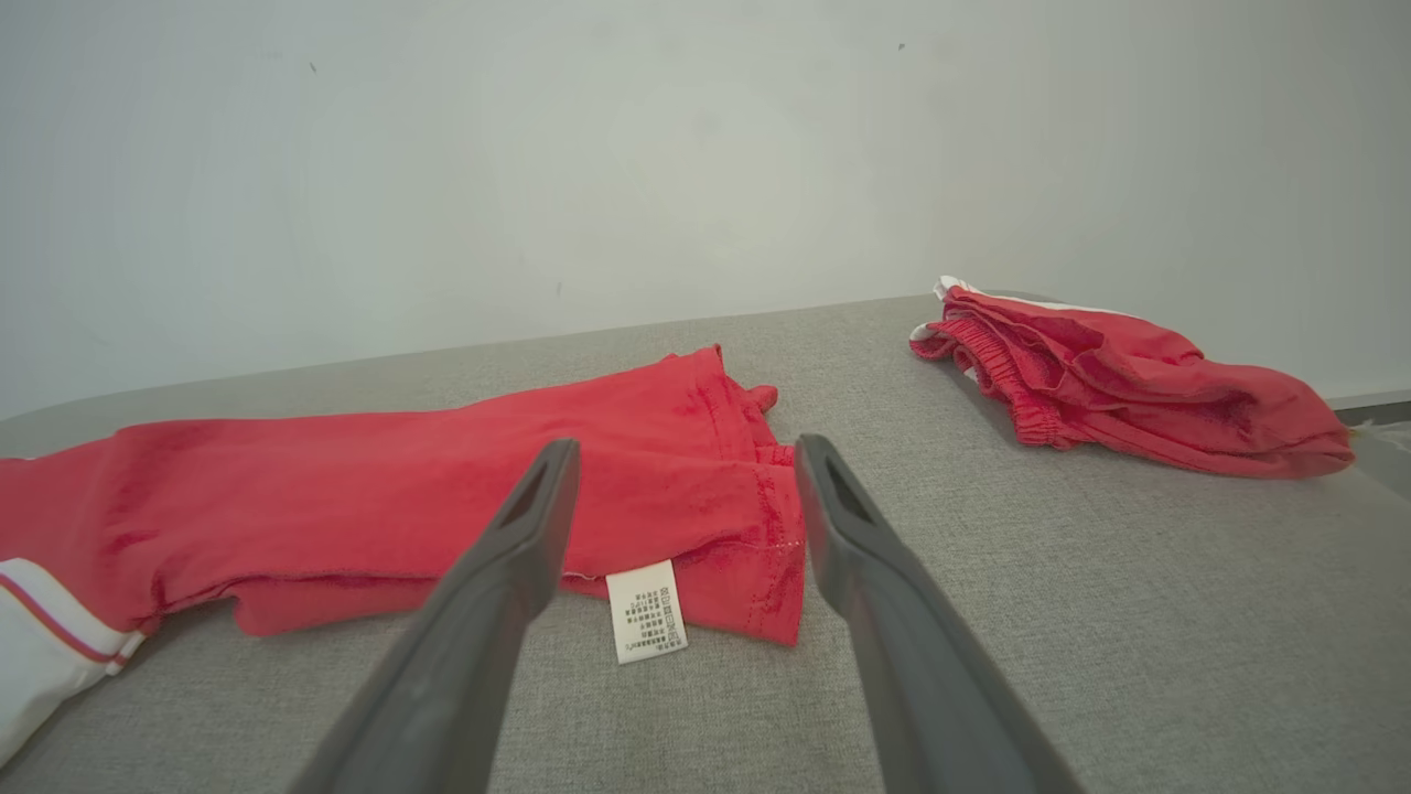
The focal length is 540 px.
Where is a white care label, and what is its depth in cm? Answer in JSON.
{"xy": [648, 630], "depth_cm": 20.1}
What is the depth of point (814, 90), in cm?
54.3
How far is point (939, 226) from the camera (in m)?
0.616
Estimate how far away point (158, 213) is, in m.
0.561
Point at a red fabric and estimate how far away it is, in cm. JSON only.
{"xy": [1099, 376], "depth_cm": 24.5}
